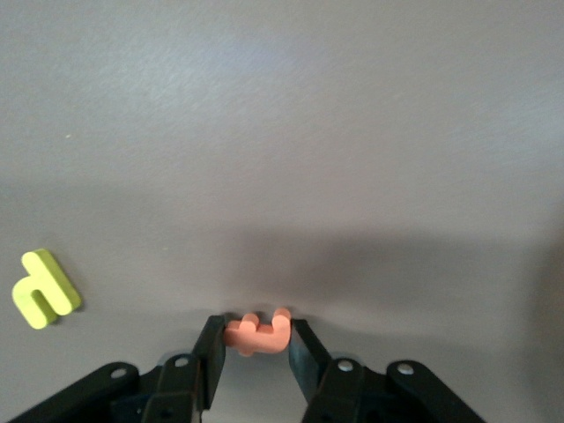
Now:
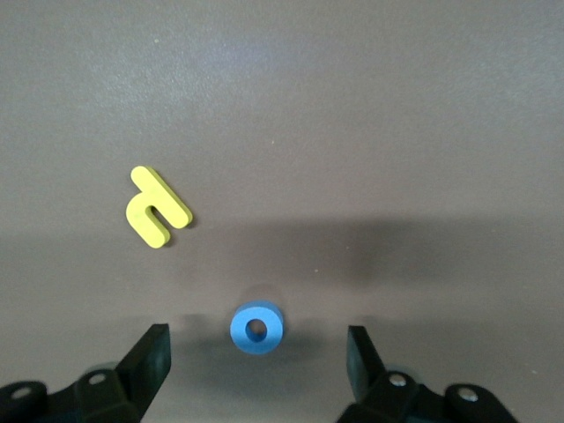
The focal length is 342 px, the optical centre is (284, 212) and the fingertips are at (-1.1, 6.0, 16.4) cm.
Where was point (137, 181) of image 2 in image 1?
[27, 265]
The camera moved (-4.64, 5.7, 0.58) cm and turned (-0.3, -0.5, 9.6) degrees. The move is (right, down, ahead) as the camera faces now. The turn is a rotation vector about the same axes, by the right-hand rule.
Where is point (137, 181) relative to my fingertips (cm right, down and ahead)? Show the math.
Match in image 1: (27, 265)
Lens distortion: small
Corrected for the turn = (27, 265) rotated by (0.3, 0.5, -9.6) degrees = (44, 304)
Disparity in y = 304 - 181 = 123 px
Pixels from centre = 304 - 212 = 92 px
Depth = (focal length × move down - pixels from centre × move ahead) / disparity = (342 × 5.7 - 92 × 0.58) / 123 = (1949.4 - 53.36) / 123 = 1896.04 / 123 = 15.4 cm
Right of the camera = (x - centre x) × depth / focal length = (137 - 284) × 15.4 / 342 = -6.6 cm
Down from the camera = (y - centre y) × depth / focal length = (181 - 212) × 15.4 / 342 = -1.4 cm
Offset = (right, down, depth) - fingertips = (-6.6, -1.4, 15.4) - (-1.1, 6.0, 16.4) = (-5.5, -7.4, -1.0) cm
Between the fingers? no
